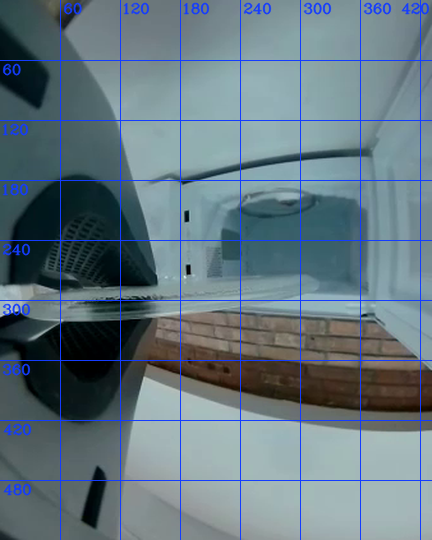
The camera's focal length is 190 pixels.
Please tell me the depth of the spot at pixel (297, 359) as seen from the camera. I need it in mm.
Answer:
Around 606 mm.
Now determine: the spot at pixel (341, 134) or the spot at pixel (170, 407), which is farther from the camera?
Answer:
The spot at pixel (170, 407).
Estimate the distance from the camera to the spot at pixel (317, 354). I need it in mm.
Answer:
Around 568 mm.
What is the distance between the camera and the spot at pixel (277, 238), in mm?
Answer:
Around 530 mm.
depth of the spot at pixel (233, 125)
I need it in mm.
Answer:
Around 251 mm.
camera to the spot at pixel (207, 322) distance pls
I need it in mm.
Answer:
Around 786 mm.
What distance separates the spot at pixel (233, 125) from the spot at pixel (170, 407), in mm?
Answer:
Around 1030 mm.
